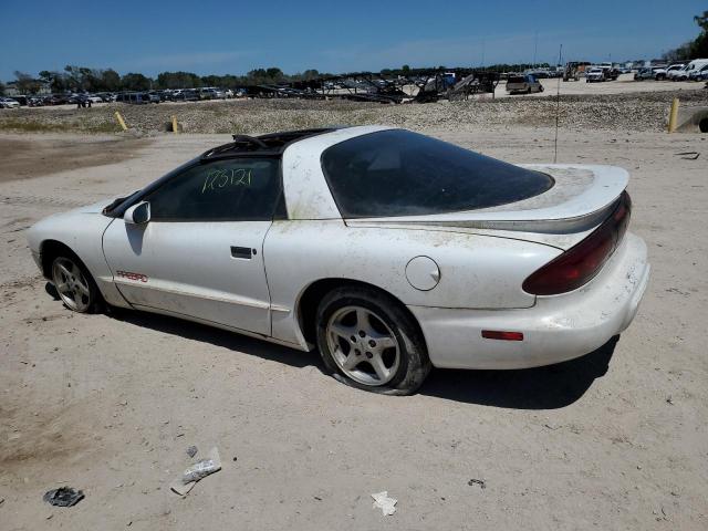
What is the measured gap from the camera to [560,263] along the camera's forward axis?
2545 millimetres

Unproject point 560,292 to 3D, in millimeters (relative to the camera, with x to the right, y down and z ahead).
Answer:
(965, 127, 2580)

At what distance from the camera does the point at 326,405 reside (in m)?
3.19

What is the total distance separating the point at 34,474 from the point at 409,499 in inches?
75.6

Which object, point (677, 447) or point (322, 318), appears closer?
point (677, 447)

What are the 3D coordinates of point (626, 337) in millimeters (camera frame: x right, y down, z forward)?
(1810, 481, 3660)

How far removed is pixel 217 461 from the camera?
2.77m

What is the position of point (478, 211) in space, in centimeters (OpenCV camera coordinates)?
(65, -28, 289)

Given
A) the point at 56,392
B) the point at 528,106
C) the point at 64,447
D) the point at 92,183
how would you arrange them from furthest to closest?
1. the point at 528,106
2. the point at 92,183
3. the point at 56,392
4. the point at 64,447

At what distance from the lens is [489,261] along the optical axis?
2605mm

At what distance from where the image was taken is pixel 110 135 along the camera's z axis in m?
25.6

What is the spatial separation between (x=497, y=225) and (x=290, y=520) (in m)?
1.67

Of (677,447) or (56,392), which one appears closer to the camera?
(677,447)

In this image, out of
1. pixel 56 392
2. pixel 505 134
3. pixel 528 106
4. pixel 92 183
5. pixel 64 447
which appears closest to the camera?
pixel 64 447

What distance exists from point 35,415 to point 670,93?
28584 millimetres

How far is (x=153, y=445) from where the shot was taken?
2.96m

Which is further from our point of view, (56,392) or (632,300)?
(56,392)

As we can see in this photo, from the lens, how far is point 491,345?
2.73 m

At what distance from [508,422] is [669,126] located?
606 inches

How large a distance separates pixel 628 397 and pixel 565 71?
3.27 meters

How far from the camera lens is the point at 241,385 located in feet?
11.4

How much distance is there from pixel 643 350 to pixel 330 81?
137ft

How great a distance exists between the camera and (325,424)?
3021 mm
